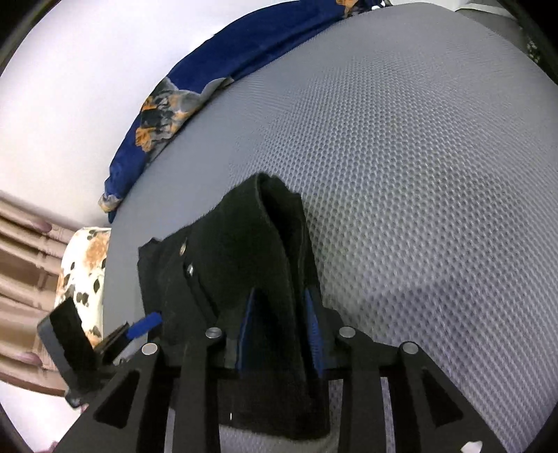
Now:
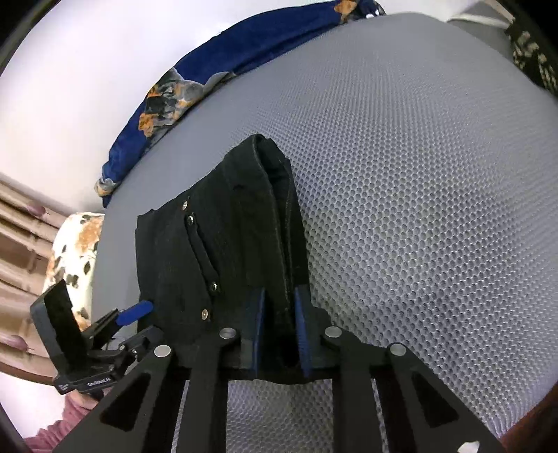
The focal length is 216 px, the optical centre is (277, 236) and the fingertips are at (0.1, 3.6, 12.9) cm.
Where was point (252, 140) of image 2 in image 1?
[255, 181]
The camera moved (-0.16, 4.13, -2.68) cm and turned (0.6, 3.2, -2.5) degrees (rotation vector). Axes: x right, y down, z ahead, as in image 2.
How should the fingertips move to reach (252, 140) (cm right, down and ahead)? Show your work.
In image 1: (255, 181)
Lens distortion: too large to triangulate
Estimated depth: about 15.9 cm
Right of the camera: about -2.0 cm
Down from the camera: about -7.7 cm
From the fingertips = (right, down, depth) - fingertips = (-2.0, -7.7, 15.9) - (0.1, 3.6, 12.9) = (-2.1, -11.3, 3.0) cm
Between the fingers? no
